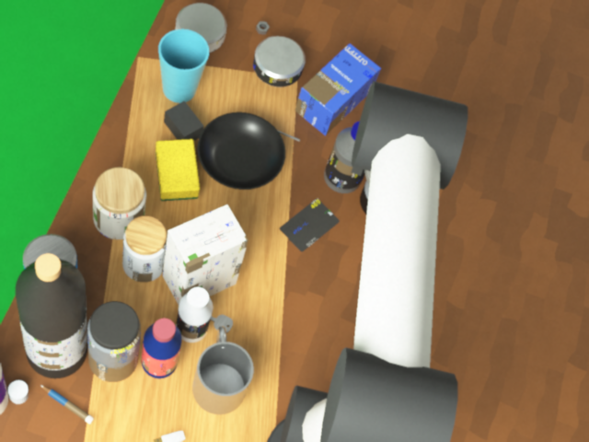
Input: Determine the distance from the bottle at pixel [194, 315] to pixel [316, 417]. (Unit: metres)
Output: 0.35
Input: Determine the distance from the mug at pixel [222, 376] to the bowl at pixel [241, 150]. (Unit: metres)
Output: 0.38
Input: Determine the distance from pixel [53, 296] to the box at pixel [337, 89]. (Unit: metres)
Output: 0.64
Input: Determine the distance from pixel [444, 418] to pixel [72, 189]. (Unit: metres)
Output: 0.91
Input: Determine the distance from pixel [60, 273] to pixel [365, 88]. (Unit: metres)
Output: 0.70
Input: What's the depth of the box at pixel [337, 89] in this frame? (Unit: metres)
Output: 1.82
